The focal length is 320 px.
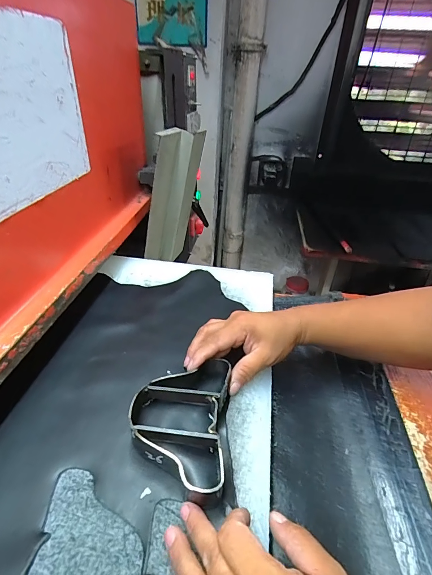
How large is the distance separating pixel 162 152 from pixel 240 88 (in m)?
1.095

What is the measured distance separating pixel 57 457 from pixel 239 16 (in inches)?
58.72

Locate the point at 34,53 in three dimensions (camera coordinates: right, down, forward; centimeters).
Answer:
(-18.4, -23.7, 32.5)

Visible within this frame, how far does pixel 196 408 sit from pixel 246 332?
0.318 ft

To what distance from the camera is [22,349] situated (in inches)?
12.89

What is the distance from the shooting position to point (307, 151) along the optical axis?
64.91 inches

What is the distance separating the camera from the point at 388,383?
412mm

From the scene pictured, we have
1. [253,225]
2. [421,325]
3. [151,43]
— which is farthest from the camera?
[253,225]

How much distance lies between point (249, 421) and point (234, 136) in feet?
4.886

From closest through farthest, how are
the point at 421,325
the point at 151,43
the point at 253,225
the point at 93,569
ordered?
the point at 93,569 < the point at 421,325 < the point at 151,43 < the point at 253,225

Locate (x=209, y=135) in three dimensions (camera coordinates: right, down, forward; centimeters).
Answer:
(-2.9, -68.4, 144.2)

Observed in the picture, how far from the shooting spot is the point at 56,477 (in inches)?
11.06

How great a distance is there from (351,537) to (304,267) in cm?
185.7

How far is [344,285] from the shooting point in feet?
6.672

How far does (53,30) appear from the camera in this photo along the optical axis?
0.346 meters

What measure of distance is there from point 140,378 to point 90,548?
157 mm

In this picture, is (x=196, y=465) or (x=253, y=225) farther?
(x=253, y=225)

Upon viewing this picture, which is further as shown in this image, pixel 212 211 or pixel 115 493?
pixel 212 211

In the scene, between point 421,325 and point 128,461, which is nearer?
point 128,461

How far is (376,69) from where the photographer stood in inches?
62.02

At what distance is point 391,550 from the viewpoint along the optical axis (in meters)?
0.270

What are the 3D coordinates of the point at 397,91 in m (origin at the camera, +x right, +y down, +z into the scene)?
(0.853, -0.925, 1.512)

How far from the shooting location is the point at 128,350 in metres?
0.406
